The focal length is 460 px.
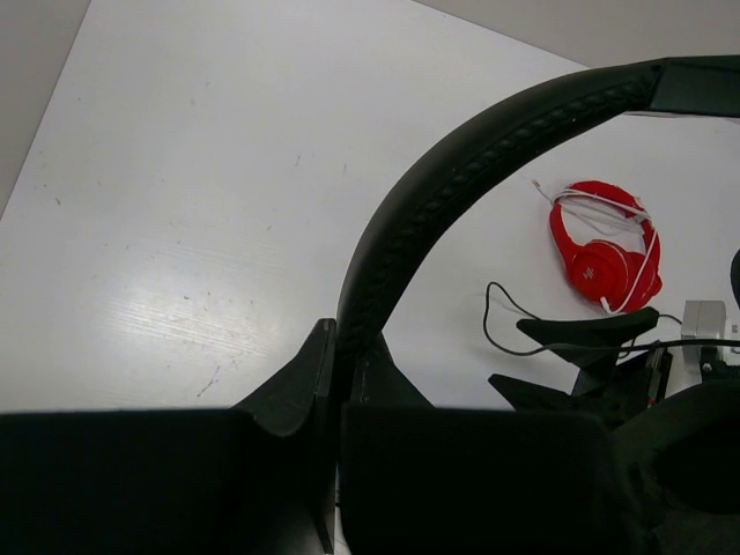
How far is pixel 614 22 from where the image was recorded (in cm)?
68.6

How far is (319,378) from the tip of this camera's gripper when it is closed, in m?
0.05

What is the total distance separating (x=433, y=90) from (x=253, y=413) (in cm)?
69.3

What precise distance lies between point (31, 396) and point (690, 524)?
57.1cm

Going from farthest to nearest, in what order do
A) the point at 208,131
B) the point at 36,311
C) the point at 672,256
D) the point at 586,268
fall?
the point at 672,256
the point at 586,268
the point at 208,131
the point at 36,311

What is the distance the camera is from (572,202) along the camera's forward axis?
2.309 feet

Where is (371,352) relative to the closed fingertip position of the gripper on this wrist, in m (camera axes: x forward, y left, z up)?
(-0.037, -0.006, -0.001)

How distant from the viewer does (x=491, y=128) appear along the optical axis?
0.09 metres

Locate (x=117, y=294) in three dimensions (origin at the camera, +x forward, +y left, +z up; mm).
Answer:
(517, 290, -14)

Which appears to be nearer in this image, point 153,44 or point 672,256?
point 153,44

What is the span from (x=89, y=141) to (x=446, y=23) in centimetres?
54.9

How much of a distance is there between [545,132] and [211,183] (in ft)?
1.78

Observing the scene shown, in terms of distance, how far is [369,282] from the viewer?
4.19 inches

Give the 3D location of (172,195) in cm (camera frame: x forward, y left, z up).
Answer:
(55.6, 24.2, 10.5)

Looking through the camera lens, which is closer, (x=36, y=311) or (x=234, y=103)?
(x=36, y=311)

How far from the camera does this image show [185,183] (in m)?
0.56

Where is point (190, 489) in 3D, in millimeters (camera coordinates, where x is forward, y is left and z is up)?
(32, 13, -15)

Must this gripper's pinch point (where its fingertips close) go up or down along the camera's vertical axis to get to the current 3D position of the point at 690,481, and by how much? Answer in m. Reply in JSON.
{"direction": "down", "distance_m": 0.048}

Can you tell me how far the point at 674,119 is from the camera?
0.80 meters

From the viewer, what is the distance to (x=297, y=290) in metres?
0.57

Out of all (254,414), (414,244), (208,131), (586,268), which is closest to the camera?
(254,414)

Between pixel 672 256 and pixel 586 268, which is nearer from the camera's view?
pixel 586 268

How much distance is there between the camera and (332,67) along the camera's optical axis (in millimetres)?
649

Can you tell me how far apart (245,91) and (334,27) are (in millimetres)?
175

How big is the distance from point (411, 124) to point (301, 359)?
0.61 m

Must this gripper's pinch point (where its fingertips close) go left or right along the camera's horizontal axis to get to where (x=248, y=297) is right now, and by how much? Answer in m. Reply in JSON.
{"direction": "left", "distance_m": 0.143}

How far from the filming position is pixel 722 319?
31.0cm
